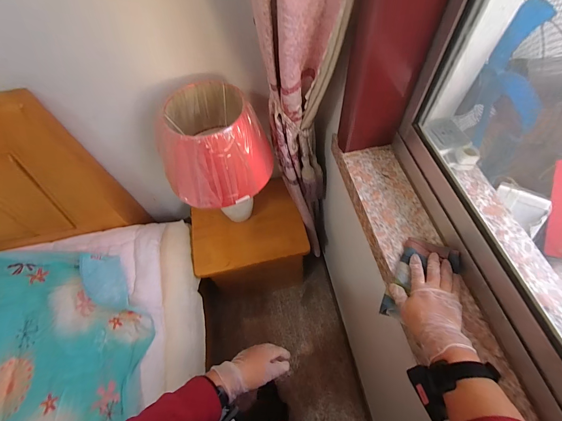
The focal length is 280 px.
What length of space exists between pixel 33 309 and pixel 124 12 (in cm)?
88.8

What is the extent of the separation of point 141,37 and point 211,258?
69.2cm

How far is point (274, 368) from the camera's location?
496mm

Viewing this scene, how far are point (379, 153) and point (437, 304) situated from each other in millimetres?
364

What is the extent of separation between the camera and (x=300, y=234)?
98.6cm

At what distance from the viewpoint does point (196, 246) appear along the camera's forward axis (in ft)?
3.177

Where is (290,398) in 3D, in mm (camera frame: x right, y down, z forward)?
(38, 744, 1094)

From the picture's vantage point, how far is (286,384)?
111.0cm

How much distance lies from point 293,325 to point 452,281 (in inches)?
34.41

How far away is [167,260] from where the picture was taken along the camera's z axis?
0.898m

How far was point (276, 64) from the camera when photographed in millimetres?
514

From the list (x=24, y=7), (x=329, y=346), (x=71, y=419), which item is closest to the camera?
(x=24, y=7)

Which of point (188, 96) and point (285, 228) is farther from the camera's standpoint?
point (285, 228)

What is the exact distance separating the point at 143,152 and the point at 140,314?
0.532 meters

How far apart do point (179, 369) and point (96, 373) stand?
0.221m

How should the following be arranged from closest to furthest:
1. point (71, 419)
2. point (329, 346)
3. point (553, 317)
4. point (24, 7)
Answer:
point (553, 317)
point (24, 7)
point (71, 419)
point (329, 346)

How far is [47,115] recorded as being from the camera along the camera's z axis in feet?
2.297

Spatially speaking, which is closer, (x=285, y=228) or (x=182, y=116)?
(x=182, y=116)

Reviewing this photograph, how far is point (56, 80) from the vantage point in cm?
71.1

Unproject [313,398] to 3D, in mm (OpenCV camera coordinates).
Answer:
(131, 745, 1094)

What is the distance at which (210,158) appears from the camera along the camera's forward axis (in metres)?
0.611

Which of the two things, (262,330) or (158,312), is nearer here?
(158,312)

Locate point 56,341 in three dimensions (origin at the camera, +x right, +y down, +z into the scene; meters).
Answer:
(-0.640, 0.372, 0.788)
